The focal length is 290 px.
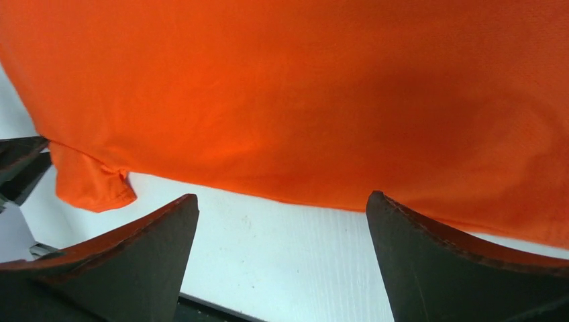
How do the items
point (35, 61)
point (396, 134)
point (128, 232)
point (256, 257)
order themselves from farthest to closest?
point (35, 61)
point (256, 257)
point (396, 134)
point (128, 232)

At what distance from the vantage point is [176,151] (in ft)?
0.882

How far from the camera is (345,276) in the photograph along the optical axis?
0.738 feet

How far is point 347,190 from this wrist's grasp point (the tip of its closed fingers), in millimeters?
65

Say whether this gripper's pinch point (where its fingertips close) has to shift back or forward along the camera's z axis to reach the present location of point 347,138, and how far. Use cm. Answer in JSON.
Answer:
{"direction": "forward", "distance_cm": 3.2}

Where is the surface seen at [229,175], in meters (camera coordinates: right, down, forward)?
(-0.046, 0.013, 0.247)

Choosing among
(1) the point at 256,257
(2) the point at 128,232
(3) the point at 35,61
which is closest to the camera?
(2) the point at 128,232

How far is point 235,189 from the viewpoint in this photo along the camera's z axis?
24.9 centimetres

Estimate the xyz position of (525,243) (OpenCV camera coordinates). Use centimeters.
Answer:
(13.3, 4.6, 15.6)

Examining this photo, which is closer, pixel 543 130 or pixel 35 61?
pixel 543 130

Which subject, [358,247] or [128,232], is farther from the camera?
[358,247]

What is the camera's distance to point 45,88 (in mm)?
352

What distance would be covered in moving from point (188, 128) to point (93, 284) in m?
0.194

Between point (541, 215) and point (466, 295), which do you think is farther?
point (541, 215)

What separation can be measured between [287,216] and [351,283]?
73 mm

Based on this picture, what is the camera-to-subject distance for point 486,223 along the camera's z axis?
159mm

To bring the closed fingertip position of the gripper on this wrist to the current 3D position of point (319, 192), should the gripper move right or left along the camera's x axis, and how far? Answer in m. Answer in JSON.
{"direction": "right", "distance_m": 0.027}

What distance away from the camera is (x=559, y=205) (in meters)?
0.141

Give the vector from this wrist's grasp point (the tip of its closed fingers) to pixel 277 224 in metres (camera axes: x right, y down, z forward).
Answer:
(-0.004, 0.036, 0.091)

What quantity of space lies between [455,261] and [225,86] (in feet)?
0.612

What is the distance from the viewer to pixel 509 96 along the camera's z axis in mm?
137

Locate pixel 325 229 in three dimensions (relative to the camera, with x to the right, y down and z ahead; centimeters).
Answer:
(3.2, 5.3, 21.9)

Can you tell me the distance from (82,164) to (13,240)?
0.462 m

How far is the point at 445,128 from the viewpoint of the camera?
0.155 m

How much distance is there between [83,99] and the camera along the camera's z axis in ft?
1.037

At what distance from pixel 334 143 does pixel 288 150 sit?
3.6 centimetres

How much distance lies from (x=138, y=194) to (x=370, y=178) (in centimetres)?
27.1
